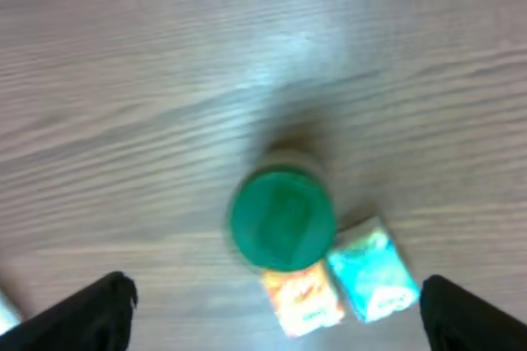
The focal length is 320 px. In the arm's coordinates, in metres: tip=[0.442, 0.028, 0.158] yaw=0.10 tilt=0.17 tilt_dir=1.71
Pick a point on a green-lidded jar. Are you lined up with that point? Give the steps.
Green-lidded jar: at (281, 223)
Going straight down, the gripper lands at: (285, 197)
Gap right in the picture ≈ -0.003 m
Gap up in the picture ≈ -0.017 m
Picture right, in the arm's axes = (cos(yaw), sin(yaw)) = (cos(0.10), sin(0.10)) = (0.995, 0.100)
Picture up, in the arm's axes = (-sin(yaw), cos(yaw)) = (-0.100, 0.995)
Move = gap right × picture right + gap up × picture up = -0.003 × (0.995, 0.100) + (-0.017) × (-0.100, 0.995) = (-0.001, -0.017) m
Target = tip + move = (0.442, 0.028) + (-0.001, -0.017) = (0.441, 0.011) m
Length of the move = √((-0.001)² + (-0.017)²) = 0.017 m
Lined up (within 0.02 m)? 0.017 < 0.02, so yes
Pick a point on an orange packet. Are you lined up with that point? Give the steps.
Orange packet: at (301, 291)
Going straight down, the gripper lands at: (285, 197)
Gap right in the picture ≈ 0.012 m
Gap up in the picture ≈ -0.098 m
Picture right, in the arm's axes = (cos(yaw), sin(yaw)) = (cos(0.10), sin(0.10)) = (0.995, 0.100)
Picture up, in the arm's axes = (-sin(yaw), cos(yaw)) = (-0.100, 0.995)
Move = gap right × picture right + gap up × picture up = 0.012 × (0.995, 0.100) + (-0.098) × (-0.100, 0.995) = (0.022, -0.096) m
Target = tip + move = (0.442, 0.028) + (0.022, -0.096) = (0.464, -0.068) m
Length of the move = √(0.022² + (-0.096)²) = 0.098 m
Lined up (within 0.02 m)? 0.098 ≥ 0.02, so no
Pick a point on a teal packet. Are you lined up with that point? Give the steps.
Teal packet: at (366, 263)
Going straight down, the gripper lands at: (285, 197)
Gap right in the picture ≈ 0.062 m
Gap up in the picture ≈ -0.072 m
Picture right, in the arm's axes = (cos(yaw), sin(yaw)) = (cos(0.10), sin(0.10)) = (0.995, 0.100)
Picture up, in the arm's axes = (-sin(yaw), cos(yaw)) = (-0.100, 0.995)
Move = gap right × picture right + gap up × picture up = 0.062 × (0.995, 0.100) + (-0.072) × (-0.100, 0.995) = (0.069, -0.065) m
Target = tip + move = (0.442, 0.028) + (0.069, -0.065) = (0.511, -0.037) m
Length of the move = √(0.069² + (-0.065)²) = 0.095 m
Lined up (within 0.02 m)? 0.095 ≥ 0.02, so no
